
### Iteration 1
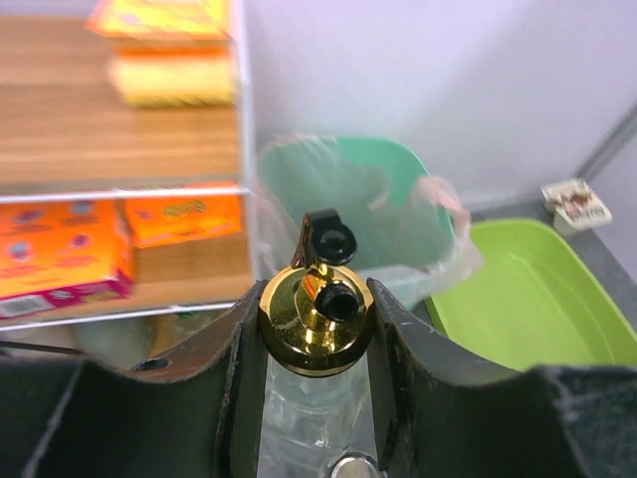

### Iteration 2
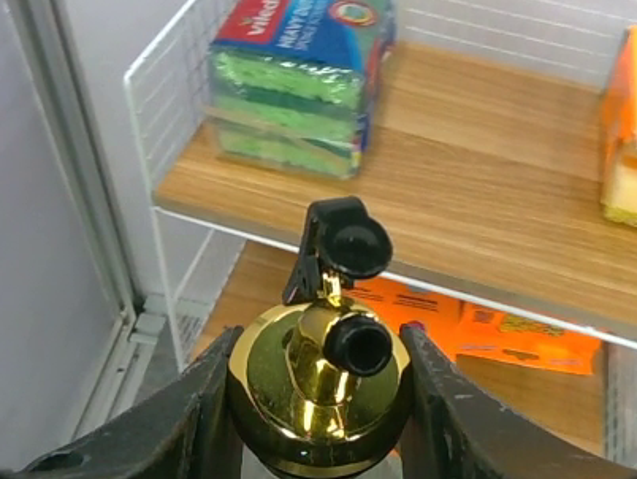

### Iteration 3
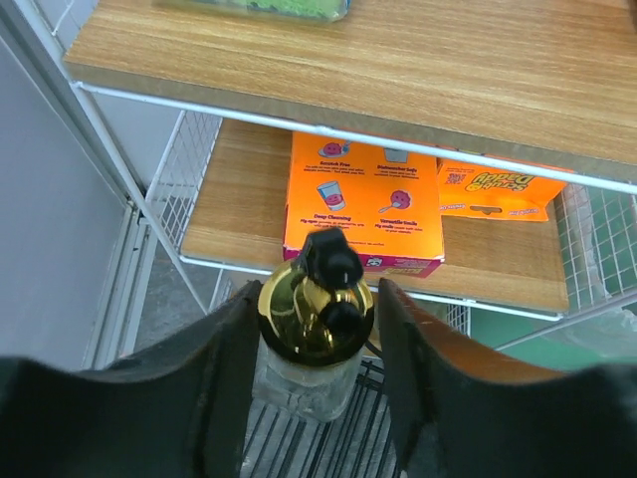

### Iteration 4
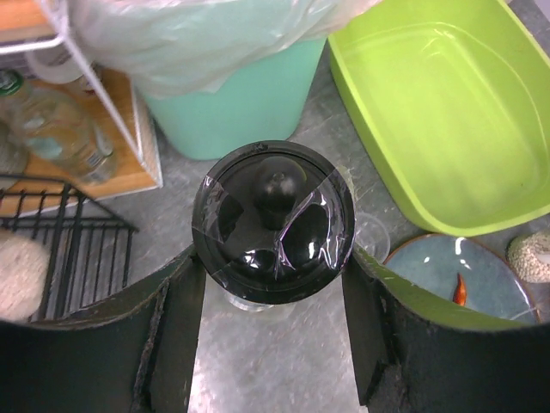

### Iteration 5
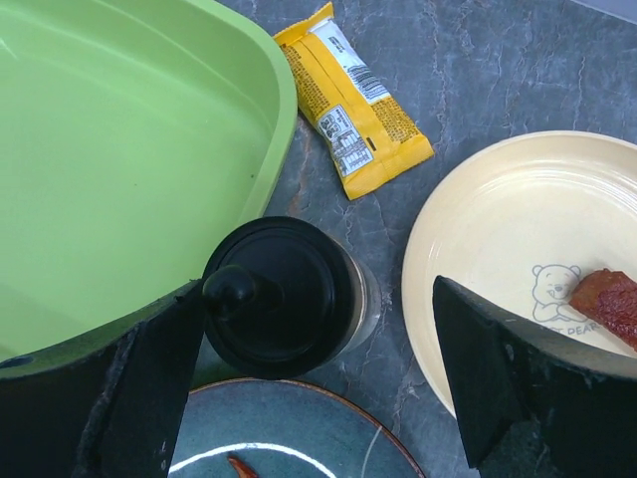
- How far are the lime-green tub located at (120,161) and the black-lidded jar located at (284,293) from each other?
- 8.9 inches
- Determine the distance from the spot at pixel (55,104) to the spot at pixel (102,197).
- 3.4 inches
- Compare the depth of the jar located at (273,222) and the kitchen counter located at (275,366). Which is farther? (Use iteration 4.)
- the kitchen counter
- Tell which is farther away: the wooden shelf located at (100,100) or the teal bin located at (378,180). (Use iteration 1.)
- the teal bin
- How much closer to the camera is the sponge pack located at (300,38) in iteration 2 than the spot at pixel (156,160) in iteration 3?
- 10.1 inches
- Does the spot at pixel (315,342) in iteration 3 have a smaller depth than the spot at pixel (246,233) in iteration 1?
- yep
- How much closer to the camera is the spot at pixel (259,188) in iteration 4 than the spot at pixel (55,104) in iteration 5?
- 7.2 inches
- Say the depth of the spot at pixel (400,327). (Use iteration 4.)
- 3.1 inches
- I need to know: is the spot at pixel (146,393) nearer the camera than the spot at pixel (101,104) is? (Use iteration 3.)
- yep
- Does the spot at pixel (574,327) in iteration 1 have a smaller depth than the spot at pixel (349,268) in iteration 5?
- nope
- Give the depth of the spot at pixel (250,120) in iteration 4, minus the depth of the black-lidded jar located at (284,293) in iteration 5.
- 10.2 inches
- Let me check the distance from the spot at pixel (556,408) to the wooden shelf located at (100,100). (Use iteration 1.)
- 11.9 inches
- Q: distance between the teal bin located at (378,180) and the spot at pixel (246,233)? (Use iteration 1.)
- 8.4 inches
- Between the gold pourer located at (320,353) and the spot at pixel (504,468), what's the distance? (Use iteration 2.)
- 1.8 inches
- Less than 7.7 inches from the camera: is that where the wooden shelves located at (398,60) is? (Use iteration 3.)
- yep
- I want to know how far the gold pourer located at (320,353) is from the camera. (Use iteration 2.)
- 4.2 inches
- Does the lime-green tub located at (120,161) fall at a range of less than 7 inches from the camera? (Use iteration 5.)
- nope
